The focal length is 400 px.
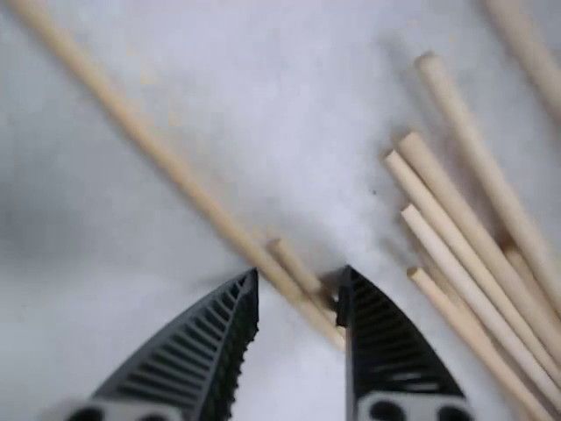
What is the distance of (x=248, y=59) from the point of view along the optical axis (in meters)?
0.093

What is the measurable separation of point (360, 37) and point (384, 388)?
76 millimetres

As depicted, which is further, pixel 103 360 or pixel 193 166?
pixel 103 360

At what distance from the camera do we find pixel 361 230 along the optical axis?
11.5cm

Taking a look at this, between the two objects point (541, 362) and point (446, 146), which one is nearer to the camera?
point (446, 146)

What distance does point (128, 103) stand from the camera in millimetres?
97

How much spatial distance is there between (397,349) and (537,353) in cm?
7.1

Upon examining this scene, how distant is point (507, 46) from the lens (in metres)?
0.091

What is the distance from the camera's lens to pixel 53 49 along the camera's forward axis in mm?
90

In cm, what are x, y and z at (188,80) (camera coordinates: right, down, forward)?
(-2.0, -3.0, 9.5)

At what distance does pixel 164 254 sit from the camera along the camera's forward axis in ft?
0.388

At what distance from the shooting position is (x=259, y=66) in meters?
0.094

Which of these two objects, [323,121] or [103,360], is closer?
[323,121]

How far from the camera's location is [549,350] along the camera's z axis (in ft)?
0.427

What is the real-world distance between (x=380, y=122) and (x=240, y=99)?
3.5 cm

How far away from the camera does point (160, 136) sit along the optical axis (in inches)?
3.97

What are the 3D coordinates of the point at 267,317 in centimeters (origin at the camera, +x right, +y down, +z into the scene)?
(-0.1, 3.7, 13.1)

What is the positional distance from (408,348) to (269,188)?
0.171 ft

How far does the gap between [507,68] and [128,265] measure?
0.370 feet

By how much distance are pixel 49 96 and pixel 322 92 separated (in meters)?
0.065

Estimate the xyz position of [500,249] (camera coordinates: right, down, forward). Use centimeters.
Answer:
(6.6, 1.3, 11.6)
